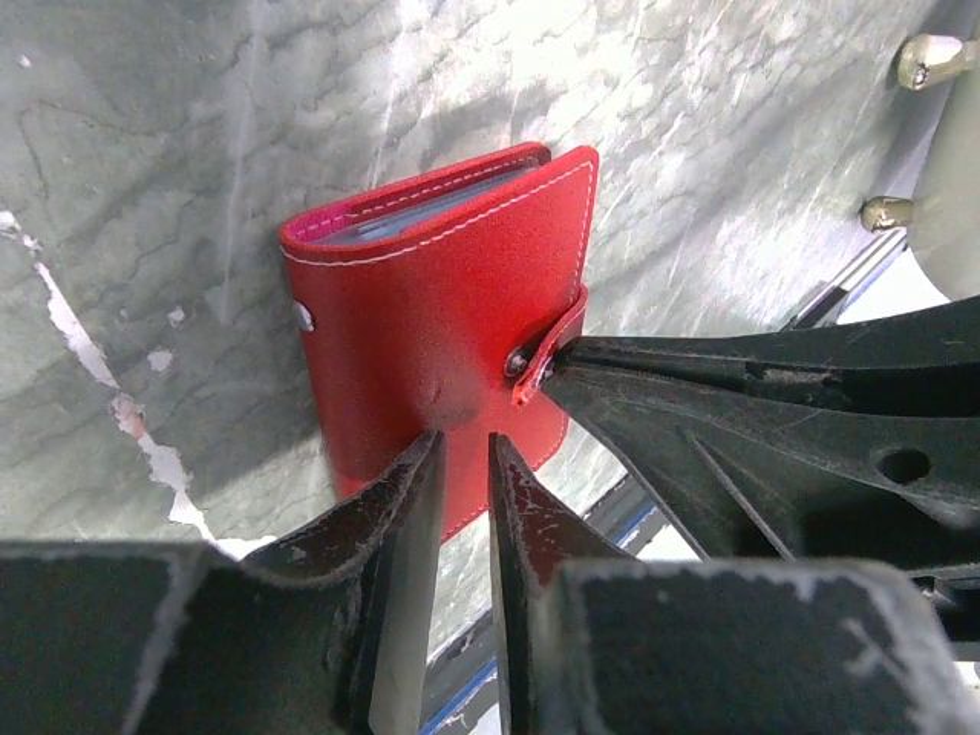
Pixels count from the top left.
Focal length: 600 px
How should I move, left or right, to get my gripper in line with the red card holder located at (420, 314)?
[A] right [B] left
B
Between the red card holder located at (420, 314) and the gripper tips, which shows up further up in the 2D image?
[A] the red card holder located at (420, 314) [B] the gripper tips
A
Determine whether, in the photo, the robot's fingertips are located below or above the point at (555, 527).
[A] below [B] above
B
